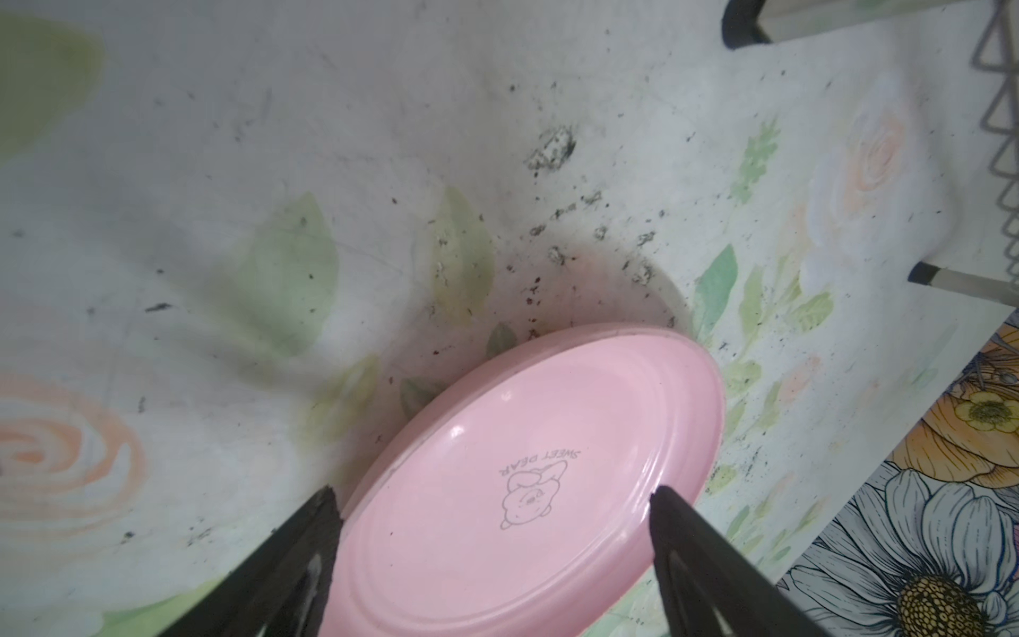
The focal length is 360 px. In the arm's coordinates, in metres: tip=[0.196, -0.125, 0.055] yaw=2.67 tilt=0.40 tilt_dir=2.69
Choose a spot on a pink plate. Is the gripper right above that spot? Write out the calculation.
Pink plate: at (497, 538)
Where the gripper would land: (449, 396)
Gap right in the image ≈ 0.014 m
Gap up in the image ≈ -0.079 m
Image right, in the arm's axes = (cos(yaw), sin(yaw)) = (cos(2.67), sin(2.67)) = (-0.891, 0.454)
Image up, in the arm's axes = (-sin(yaw), cos(yaw)) = (-0.454, -0.891)
Move = gap right × image right + gap up × image up = 0.014 × (-0.891, 0.454) + (-0.079) × (-0.454, -0.891) = (0.023, 0.077) m
New position = tip + move = (0.196, -0.125) + (0.023, 0.077) = (0.219, -0.048) m
Length of the move = √(0.023² + 0.077²) = 0.080 m
Lined up (within 0.02 m)? 0.080 ≥ 0.02, so no
